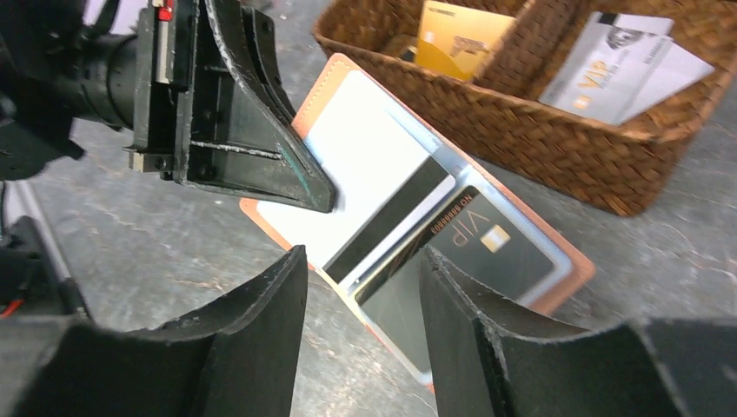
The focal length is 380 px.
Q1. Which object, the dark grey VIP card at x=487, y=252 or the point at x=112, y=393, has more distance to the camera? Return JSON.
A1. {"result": "dark grey VIP card at x=487, y=252"}

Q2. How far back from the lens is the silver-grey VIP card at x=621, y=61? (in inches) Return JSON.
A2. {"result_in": 10.7}

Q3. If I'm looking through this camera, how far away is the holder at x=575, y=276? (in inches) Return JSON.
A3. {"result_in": 6.2}

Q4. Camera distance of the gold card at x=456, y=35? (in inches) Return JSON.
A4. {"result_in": 12.0}

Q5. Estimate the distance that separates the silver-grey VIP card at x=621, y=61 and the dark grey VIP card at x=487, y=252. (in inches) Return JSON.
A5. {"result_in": 8.3}

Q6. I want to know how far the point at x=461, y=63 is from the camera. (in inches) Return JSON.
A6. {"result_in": 12.2}

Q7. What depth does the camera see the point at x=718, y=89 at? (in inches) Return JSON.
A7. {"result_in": 6.6}

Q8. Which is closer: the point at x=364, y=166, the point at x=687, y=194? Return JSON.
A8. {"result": "point at x=364, y=166"}

